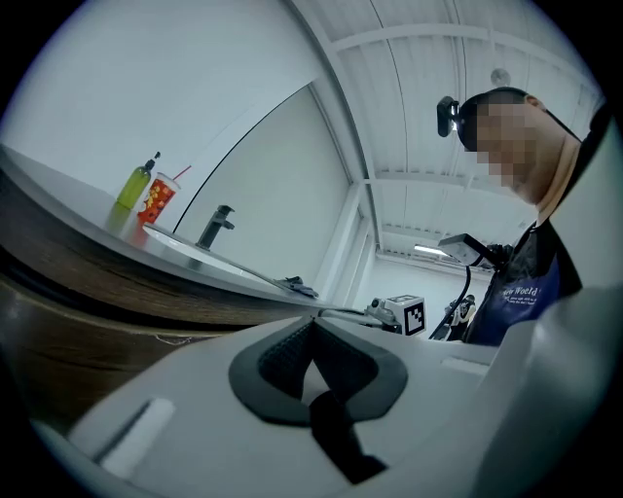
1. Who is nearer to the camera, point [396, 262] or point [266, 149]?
point [266, 149]
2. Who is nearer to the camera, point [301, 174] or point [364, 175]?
point [301, 174]
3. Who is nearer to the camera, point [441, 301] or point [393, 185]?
point [393, 185]
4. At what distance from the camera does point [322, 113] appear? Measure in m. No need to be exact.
1.4
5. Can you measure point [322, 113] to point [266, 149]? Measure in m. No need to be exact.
1.1
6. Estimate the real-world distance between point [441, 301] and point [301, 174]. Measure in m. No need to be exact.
5.2
